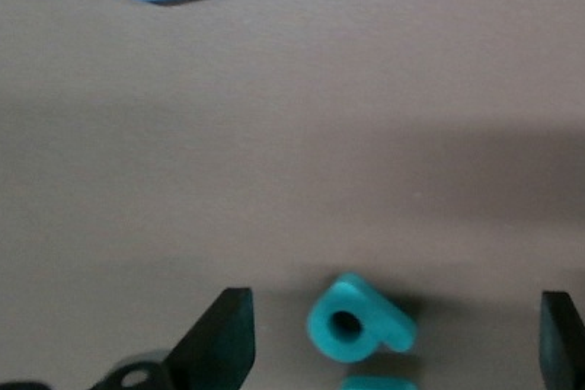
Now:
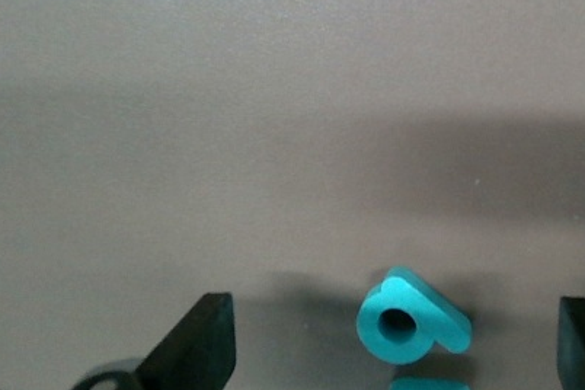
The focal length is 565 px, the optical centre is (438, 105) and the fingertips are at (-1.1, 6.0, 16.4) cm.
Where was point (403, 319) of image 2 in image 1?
[351, 321]
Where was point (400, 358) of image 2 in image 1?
[349, 357]
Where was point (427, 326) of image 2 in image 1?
[373, 328]
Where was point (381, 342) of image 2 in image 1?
[331, 342]
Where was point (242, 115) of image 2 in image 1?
[204, 135]
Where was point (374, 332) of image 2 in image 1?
[324, 333]
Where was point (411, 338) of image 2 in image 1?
[358, 338]
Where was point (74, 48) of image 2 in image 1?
[52, 74]
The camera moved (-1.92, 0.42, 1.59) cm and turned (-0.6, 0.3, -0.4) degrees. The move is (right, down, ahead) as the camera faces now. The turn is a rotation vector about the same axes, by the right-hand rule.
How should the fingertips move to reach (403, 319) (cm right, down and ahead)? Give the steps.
Same point in image 1: (351, 321)
Lens distortion: small
Corrected for the turn = (351, 321) rotated by (0.6, -0.3, 0.4) degrees = (347, 314)
Disparity in x = 347 - 403 = -56 px
Pixels from centre = 347 - 438 = -91 px
Depth = (focal length * move right - pixels from centre * move ahead) / disparity = (565 * (-1.92) - (-91) * 1.59) / (-56) = (-1084.8 - (-144.69)) / (-56) = -940.11 / (-56) = 16.8 cm
Right of the camera = (x - centre x) * depth / focal length = (403 - 438) * 16.8 / 565 = -1.0 cm
Down from the camera = (y - centre y) * depth / focal length = (319 - 105) * 16.8 / 565 = 6.4 cm
Offset = (right, down, depth) - fingertips = (-1.0, 6.4, 16.8) - (-1.1, 6.0, 16.4) = (0.1, 0.4, 0.4) cm
Is that point where the fingertips would close? yes
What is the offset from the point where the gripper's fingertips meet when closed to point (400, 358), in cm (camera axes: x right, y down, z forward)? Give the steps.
Same point in image 1: (349, 357)
Lens distortion: small
Corrected for the turn = (349, 357) rotated by (0.6, -0.3, 0.4) degrees = (345, 350)
Disparity in x = 345 - 400 = -55 px
Pixels from centre = 345 - 438 = -93 px
Depth = (focal length * move right - pixels from centre * move ahead) / disparity = (565 * (-1.92) - (-93) * 1.59) / (-55) = (-1084.8 - (-147.87)) / (-55) = -936.93 / (-55) = 17.0 cm
Right of the camera = (x - centre x) * depth / focal length = (400 - 438) * 17.0 / 565 = -1.1 cm
Down from the camera = (y - centre y) * depth / focal length = (358 - 105) * 17.0 / 565 = 7.6 cm
Offset = (right, down, depth) - fingertips = (-1.1, 7.6, 17.0) - (-1.1, 6.0, 16.4) = (0.0, 1.6, 0.6) cm
Is that point where the fingertips would close? maybe
